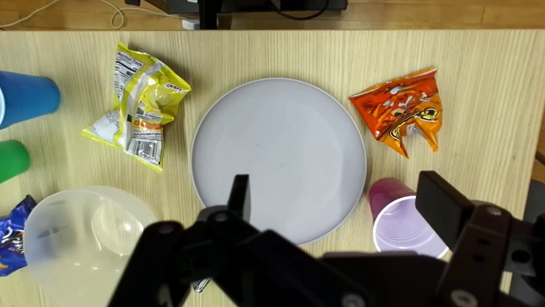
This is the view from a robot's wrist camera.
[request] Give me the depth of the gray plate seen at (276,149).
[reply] 47.4 centimetres.
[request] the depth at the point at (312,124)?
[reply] 46.0 centimetres.
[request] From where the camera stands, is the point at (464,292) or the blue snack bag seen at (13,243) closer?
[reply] The point at (464,292).
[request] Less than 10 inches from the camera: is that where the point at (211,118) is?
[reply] No.
